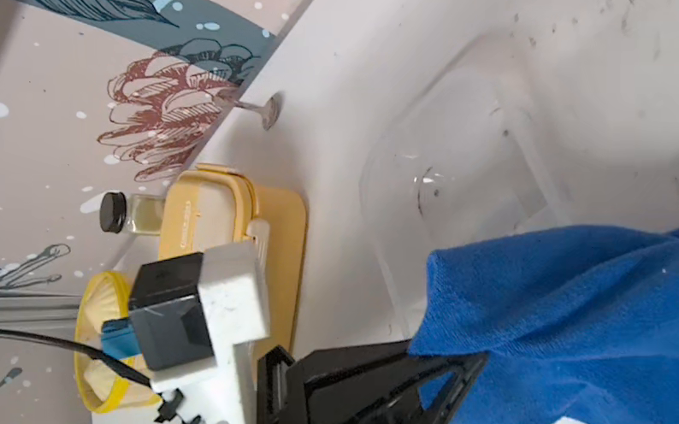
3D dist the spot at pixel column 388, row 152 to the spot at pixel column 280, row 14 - 11 inches.
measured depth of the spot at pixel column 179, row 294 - 9 inches.
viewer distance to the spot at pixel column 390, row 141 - 20 inches.
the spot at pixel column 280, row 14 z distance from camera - 27 inches.
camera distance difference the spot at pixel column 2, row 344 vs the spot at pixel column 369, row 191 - 19 inches.
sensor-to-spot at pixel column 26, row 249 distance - 37 inches.
